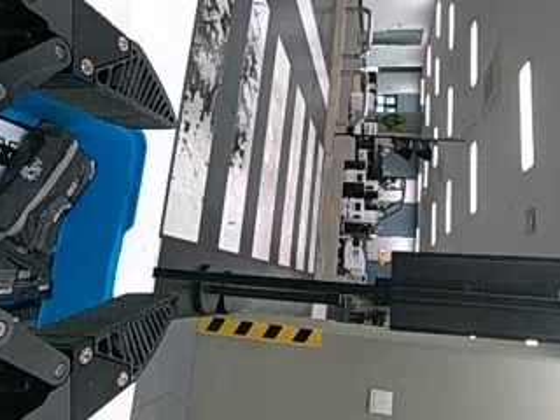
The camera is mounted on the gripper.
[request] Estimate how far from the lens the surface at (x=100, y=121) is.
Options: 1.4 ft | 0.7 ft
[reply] 1.4 ft
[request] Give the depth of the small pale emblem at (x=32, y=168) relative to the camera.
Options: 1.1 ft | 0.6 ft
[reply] 1.1 ft
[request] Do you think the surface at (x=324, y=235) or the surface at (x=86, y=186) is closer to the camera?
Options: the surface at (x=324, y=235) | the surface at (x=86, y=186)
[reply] the surface at (x=86, y=186)
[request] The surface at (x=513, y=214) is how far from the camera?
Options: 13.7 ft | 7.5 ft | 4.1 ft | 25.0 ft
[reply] 13.7 ft
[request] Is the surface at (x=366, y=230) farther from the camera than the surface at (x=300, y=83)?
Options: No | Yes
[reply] Yes
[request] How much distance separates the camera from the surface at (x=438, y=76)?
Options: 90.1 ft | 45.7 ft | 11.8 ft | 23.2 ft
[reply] 23.2 ft
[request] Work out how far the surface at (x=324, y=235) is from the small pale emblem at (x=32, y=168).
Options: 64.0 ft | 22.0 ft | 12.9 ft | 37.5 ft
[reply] 22.0 ft
